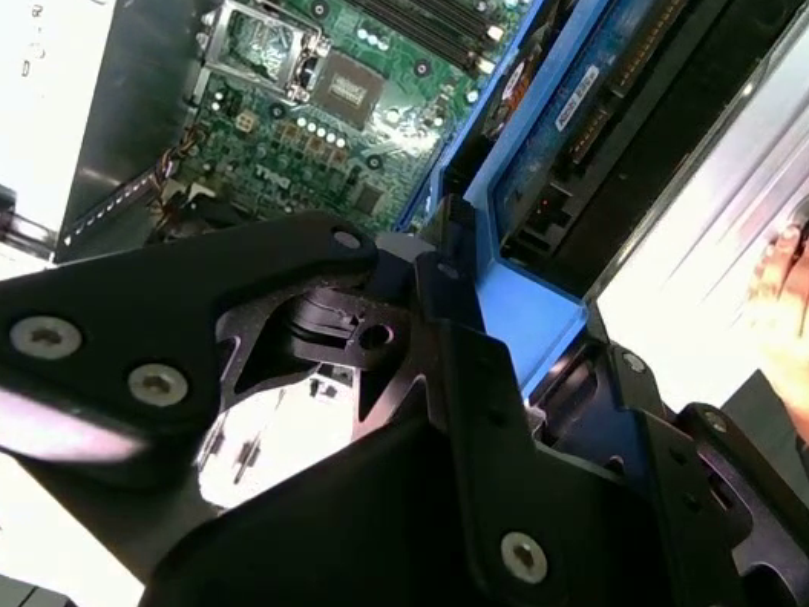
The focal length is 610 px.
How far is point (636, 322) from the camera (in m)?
0.54
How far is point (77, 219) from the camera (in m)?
0.33
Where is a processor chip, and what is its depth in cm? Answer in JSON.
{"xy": [347, 92], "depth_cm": 41.6}
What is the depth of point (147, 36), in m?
0.31
